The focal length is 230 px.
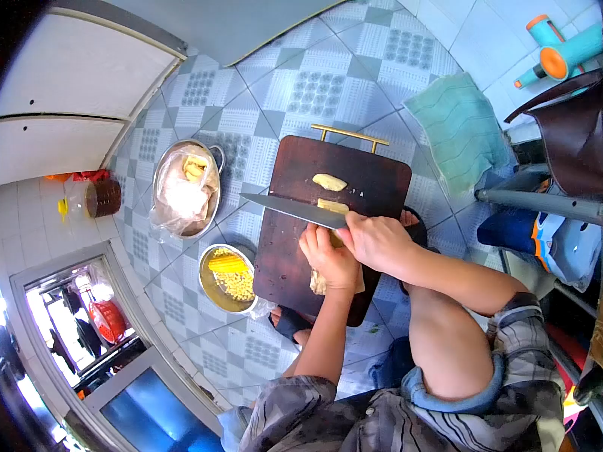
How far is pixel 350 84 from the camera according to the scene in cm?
52.0

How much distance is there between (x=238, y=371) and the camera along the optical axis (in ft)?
2.717

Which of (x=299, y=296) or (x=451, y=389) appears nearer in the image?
(x=451, y=389)

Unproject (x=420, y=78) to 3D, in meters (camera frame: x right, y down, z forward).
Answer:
(0.302, -0.399, 0.465)

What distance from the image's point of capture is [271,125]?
0.598m

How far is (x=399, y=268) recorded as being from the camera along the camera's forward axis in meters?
0.311

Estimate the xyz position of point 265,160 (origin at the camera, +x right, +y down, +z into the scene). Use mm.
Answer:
(-102, -182, 625)

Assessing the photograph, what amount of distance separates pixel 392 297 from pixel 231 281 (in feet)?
1.626

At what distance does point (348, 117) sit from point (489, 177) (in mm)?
414

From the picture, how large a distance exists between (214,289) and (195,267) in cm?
11.2

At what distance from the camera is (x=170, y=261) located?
80.0 cm

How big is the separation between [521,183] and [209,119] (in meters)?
0.889

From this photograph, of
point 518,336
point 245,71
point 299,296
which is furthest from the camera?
point 245,71

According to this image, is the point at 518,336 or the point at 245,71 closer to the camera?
the point at 518,336

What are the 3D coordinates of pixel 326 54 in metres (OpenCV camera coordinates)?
(0.056, -0.486, 0.521)

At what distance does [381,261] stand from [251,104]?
1.852 ft

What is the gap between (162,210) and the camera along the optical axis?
2.142ft

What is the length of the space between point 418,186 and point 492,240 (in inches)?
9.10

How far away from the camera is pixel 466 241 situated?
1.660ft

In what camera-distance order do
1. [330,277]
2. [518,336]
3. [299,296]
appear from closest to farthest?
[518,336] → [330,277] → [299,296]

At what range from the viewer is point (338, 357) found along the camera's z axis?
0.353 meters

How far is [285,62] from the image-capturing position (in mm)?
557
